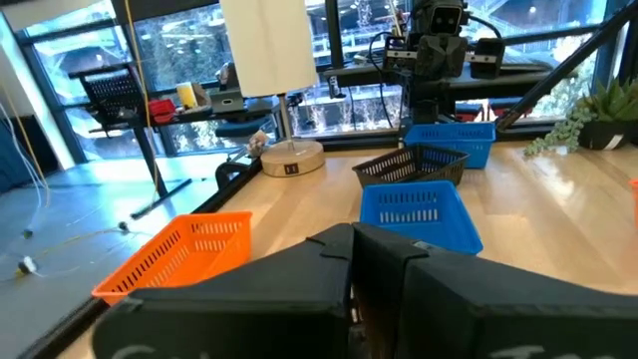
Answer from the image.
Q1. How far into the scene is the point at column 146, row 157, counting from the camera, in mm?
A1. About 2586 mm.

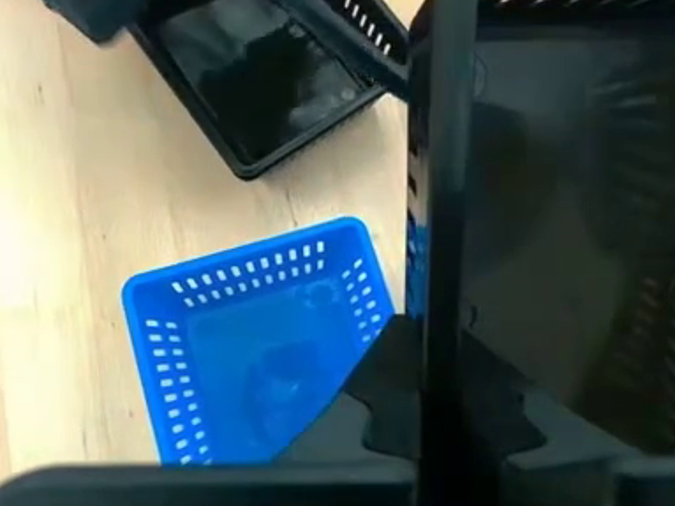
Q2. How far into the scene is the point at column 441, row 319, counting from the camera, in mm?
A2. About 77 mm.

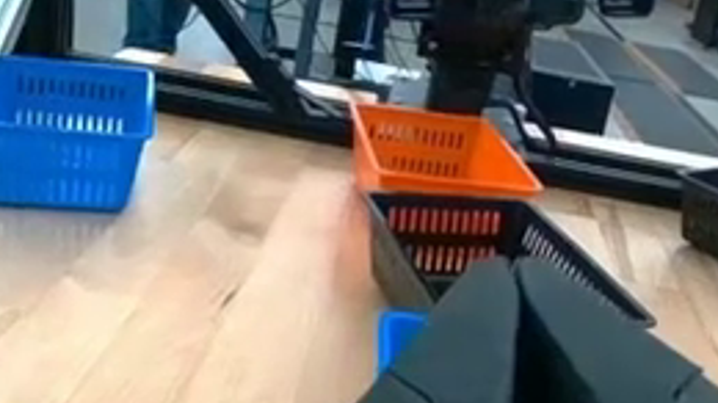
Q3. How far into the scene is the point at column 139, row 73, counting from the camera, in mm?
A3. About 675 mm.

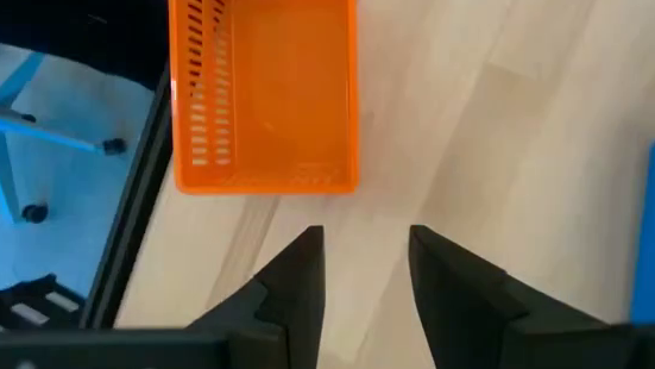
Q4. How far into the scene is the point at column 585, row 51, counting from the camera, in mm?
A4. About 233 mm.

